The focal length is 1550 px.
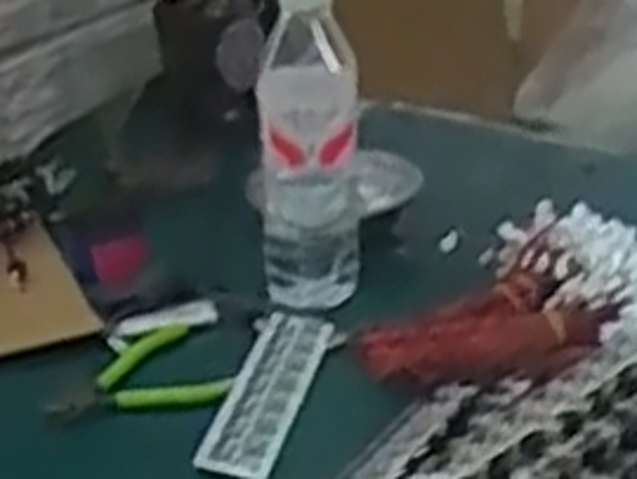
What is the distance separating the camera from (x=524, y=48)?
8.143 feet

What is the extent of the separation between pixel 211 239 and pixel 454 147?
20.0cm

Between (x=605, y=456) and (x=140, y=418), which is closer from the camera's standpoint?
(x=605, y=456)

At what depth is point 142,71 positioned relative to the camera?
4.612 ft

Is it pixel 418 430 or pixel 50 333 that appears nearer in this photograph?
pixel 418 430

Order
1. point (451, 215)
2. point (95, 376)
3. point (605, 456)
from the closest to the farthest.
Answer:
point (605, 456) < point (95, 376) < point (451, 215)

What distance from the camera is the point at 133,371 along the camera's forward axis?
97.5 centimetres

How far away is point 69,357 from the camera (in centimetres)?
100.0

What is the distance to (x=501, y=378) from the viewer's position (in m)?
0.91

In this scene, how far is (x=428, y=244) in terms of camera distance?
1099 millimetres

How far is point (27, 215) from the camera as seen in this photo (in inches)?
46.75

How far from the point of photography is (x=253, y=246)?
1.10m

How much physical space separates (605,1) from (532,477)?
183.0 cm

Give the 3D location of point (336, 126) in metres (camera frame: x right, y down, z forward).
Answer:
(0.011, -0.072, 0.992)

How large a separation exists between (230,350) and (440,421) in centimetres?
18.5

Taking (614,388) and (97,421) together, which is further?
(97,421)

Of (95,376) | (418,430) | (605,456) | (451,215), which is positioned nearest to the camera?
(605,456)

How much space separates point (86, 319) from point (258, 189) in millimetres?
145

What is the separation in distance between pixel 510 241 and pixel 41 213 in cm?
37.6

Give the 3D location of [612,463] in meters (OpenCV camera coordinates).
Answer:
(0.143, 0.109, 0.743)

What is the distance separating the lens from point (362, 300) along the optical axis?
1056 millimetres

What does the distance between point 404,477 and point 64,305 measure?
0.33 metres

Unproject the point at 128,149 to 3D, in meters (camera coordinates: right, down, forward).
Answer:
(-0.145, -0.068, 1.205)
